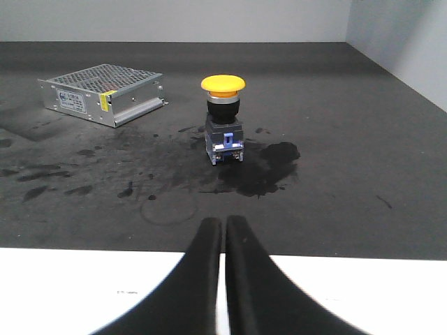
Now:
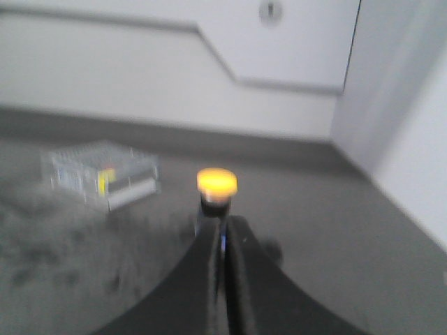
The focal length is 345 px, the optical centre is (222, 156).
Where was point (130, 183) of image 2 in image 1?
[136, 101]
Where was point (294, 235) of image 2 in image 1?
[310, 135]
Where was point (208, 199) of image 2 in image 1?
[214, 100]
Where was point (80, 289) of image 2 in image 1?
[94, 199]
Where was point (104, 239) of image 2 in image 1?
[114, 154]
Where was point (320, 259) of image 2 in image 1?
[339, 155]
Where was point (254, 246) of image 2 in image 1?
on the gripper
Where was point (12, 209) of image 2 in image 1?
[17, 134]
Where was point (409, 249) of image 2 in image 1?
[435, 138]
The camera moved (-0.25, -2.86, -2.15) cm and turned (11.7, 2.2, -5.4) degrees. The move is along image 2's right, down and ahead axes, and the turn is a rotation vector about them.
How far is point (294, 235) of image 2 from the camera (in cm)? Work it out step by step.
In image 1: (310, 135)
Lens distortion: small
With the camera's turn undone = (310, 135) rotated by (-11.7, -2.2, 5.4) degrees = (295, 213)
Parallax in y = 213 - 235 = -22 px
Pixels from centre = 213 - 156 = 57 px
Depth = (focal length * move down - pixels from centre * move ahead) / parallax = (345 * (-2.86) - 57 * (-2.15)) / (-22) = (-986.7 - (-122.55)) / (-22) = -864.15 / (-22) = 39.3 cm
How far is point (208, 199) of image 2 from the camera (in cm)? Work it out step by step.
In image 1: (214, 100)
Lens distortion: small
With the camera's turn undone = (214, 100) rotated by (-11.7, -2.2, 5.4) degrees = (203, 170)
Parallax in y = 170 - 199 = -29 px
Pixels from centre = 170 - 156 = 14 px
Depth = (focal length * move down - pixels from centre * move ahead) / parallax = (345 * (-2.86) - 14 * (-2.15)) / (-29) = (-986.7 - (-30.1)) / (-29) = -956.6 / (-29) = 33.0 cm
